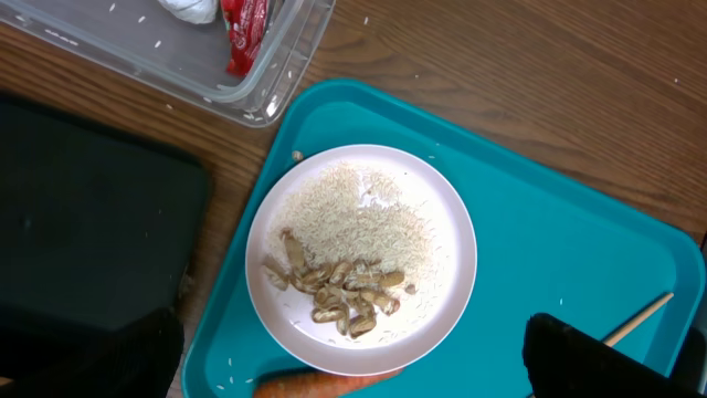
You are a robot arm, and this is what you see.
Is a small rightward camera yaw a good way to centre the red wrapper?
No
Drag the red wrapper horizontally toward the nearest side edge of the frame. Which of its sides is at the back, right or left?
Right
Should a centred tool travel towards or away from the right side of the frame to grab the white tissue?
Away from
If the wrist camera were remounted upside down, on which side of the gripper would the white tissue show up in its photos, right or left?
Right
